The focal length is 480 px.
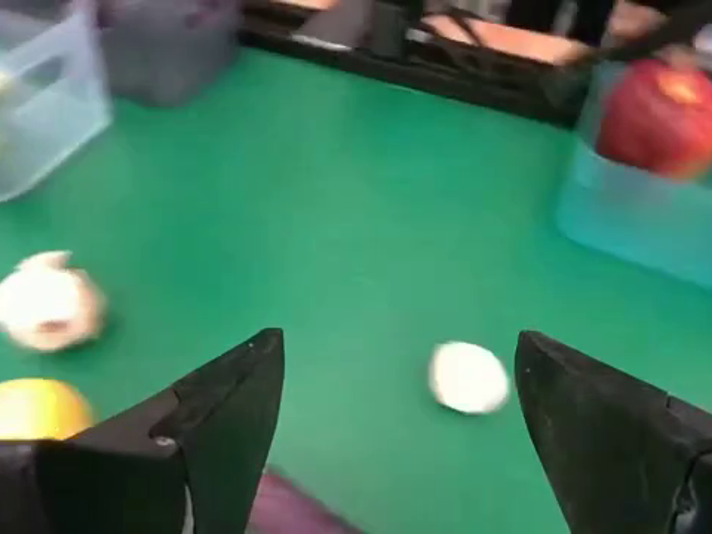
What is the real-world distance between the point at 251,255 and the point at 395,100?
0.217 metres

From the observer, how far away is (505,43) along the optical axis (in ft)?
1.518

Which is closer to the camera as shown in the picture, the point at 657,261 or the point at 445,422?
the point at 445,422

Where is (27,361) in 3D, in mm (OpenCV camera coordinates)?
(-167, 48, 237)

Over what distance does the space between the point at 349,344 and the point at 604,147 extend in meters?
0.218

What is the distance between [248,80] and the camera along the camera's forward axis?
0.426 metres

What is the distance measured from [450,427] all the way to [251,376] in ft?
0.590

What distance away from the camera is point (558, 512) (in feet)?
0.721

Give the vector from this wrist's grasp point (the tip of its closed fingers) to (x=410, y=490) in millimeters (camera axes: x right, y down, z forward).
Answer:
(17, 82, 109)

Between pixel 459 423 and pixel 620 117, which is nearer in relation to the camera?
pixel 459 423

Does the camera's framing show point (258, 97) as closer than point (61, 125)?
No

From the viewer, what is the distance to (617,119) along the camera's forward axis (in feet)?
1.034

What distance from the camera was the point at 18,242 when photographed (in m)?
0.285

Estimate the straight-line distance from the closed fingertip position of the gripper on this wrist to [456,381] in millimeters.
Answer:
137

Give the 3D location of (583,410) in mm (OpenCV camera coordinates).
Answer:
(38, 24, 80)

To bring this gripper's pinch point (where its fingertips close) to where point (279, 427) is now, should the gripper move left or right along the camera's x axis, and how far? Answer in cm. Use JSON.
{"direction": "left", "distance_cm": 4.4}

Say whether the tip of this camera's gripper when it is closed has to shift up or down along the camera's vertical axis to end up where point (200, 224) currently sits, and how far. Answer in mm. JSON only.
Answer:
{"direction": "up", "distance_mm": 48}

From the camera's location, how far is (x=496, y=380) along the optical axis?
24.0 cm

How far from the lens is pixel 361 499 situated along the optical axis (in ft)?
0.701

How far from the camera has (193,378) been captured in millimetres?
77

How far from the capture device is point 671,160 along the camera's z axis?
11.87 inches

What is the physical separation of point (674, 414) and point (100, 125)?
1.304 feet

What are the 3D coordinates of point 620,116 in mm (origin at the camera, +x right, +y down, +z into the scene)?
(171, -98, 314)

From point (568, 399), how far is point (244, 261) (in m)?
0.236

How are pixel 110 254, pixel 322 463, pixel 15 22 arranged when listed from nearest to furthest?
pixel 322 463
pixel 110 254
pixel 15 22

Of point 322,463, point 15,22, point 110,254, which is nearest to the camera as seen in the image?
point 322,463

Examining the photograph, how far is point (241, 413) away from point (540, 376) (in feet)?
0.185
